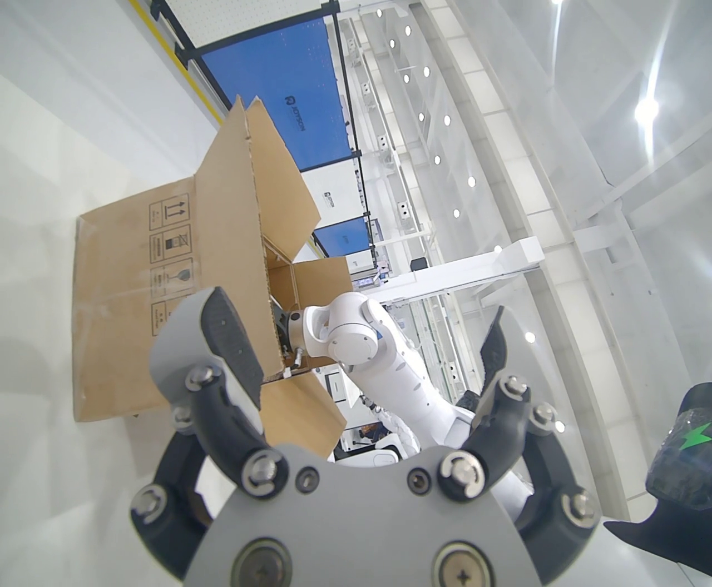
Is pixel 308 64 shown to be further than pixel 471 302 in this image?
No

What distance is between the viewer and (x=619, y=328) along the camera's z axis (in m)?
4.068

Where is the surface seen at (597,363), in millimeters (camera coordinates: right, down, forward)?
(3800, 1138, 4125)

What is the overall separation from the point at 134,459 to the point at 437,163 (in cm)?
769.5

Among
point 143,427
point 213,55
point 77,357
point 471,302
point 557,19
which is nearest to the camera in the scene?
point 77,357

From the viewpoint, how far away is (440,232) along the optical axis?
7032 millimetres

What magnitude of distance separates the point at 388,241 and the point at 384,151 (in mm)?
2381

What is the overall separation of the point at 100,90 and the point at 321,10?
1530 millimetres

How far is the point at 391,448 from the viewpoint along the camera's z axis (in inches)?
81.56

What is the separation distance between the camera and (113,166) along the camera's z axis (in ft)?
1.192

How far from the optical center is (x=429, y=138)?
6.753 m

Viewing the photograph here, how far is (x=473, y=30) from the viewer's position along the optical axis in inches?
193.47

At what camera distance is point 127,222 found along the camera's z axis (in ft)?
0.953

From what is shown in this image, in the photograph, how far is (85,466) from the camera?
0.803 ft

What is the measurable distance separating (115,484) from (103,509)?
0.025m

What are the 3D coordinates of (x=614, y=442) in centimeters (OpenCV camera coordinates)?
(402.2, 240.4, 392.5)

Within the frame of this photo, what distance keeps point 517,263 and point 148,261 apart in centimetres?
552.0

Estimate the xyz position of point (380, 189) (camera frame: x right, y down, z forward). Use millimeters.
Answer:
(447, -2659, 6745)

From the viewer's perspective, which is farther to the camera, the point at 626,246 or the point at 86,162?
the point at 626,246

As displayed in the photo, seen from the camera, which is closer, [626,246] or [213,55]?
[213,55]

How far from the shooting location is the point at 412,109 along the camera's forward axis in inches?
275.79

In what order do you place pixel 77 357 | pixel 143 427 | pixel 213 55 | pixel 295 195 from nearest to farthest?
pixel 77 357
pixel 143 427
pixel 295 195
pixel 213 55

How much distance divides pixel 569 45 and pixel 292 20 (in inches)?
162.60
